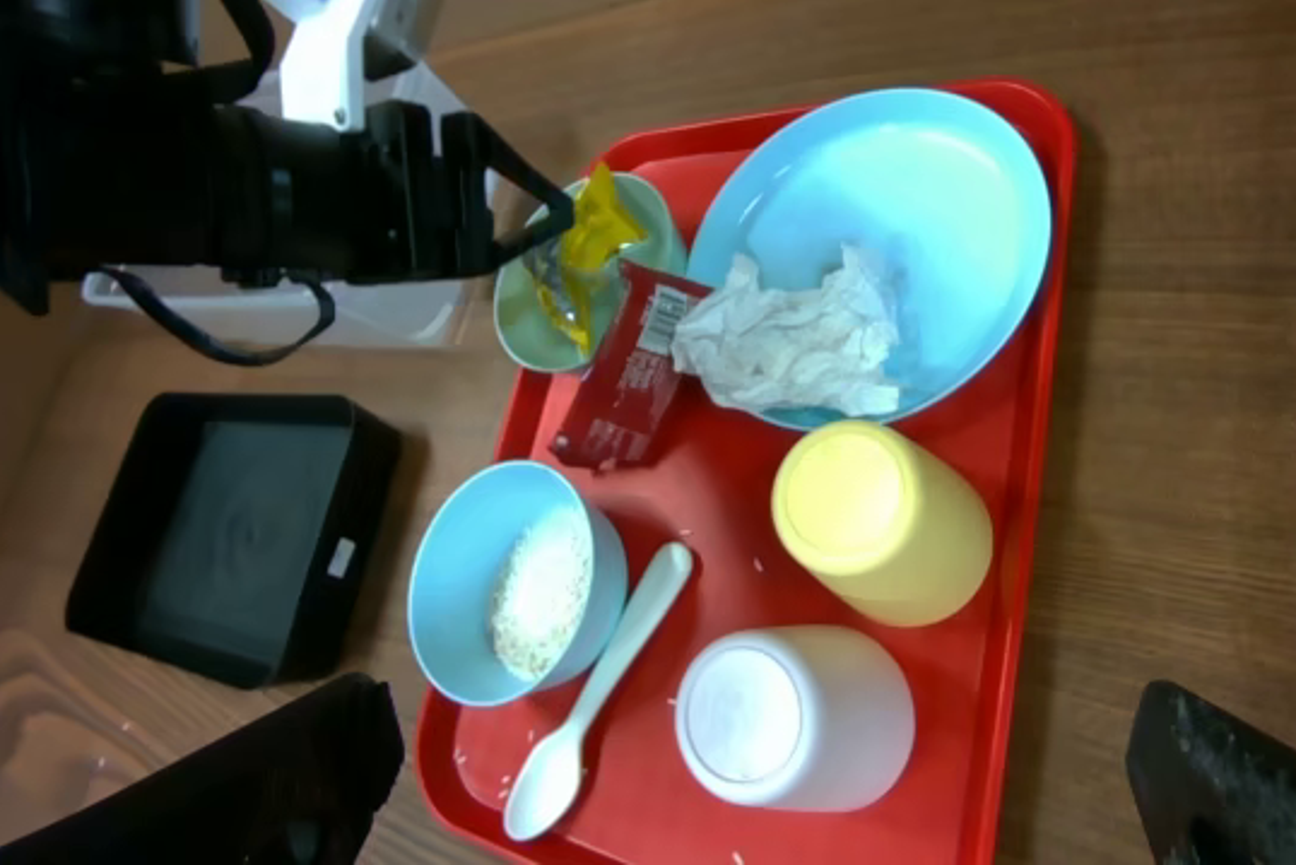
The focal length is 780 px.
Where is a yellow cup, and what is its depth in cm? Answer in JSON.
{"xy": [885, 526], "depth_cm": 26.3}
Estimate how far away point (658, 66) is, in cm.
52.4
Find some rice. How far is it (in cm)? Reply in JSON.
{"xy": [548, 574], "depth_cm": 41.3}
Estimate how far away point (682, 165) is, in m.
0.481
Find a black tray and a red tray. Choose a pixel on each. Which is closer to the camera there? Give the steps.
Black tray: at (220, 572), depth: about 55.1 cm
Red tray: at (649, 820), depth: about 35.7 cm
Depths: 35.7 < 55.1
Closer to the camera: red tray
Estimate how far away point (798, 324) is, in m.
0.359
